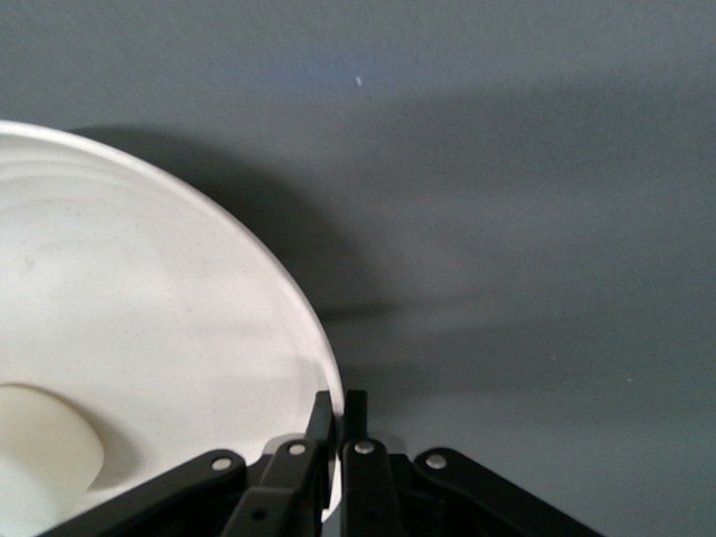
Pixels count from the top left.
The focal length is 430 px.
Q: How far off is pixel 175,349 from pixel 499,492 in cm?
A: 13.6 cm
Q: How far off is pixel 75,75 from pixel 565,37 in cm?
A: 14.8 cm
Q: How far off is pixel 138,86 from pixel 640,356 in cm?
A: 21.3 cm
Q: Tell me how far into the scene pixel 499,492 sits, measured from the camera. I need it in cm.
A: 9.7 cm
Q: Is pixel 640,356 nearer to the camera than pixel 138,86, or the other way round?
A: Pixel 138,86
